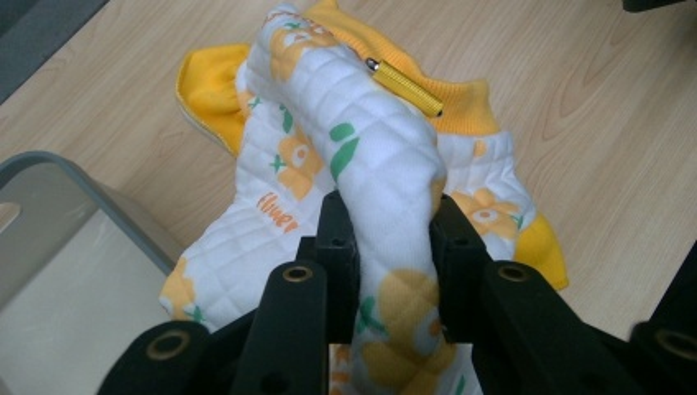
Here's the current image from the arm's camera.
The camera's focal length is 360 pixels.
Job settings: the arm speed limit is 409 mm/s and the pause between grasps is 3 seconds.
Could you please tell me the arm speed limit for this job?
The arm speed limit is 409 mm/s.
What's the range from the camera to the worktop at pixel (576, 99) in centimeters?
~31.3 centimeters.
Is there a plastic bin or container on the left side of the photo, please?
Yes, there is a grey, open-topped container on the left.
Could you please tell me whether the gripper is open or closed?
The gripper is closed on a fold of the fabric.
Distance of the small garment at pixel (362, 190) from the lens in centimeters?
~8.5 centimeters.
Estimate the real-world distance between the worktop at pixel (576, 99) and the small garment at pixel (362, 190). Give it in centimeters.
~31.3 centimeters.
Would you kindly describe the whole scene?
A black gripper is pinching a white quilted garment with yellow trim and a flower print. The garment lies on a light wood-grain surface, with a grey open container to the left. A small yellow coiled item rests on the garment near its top edge.
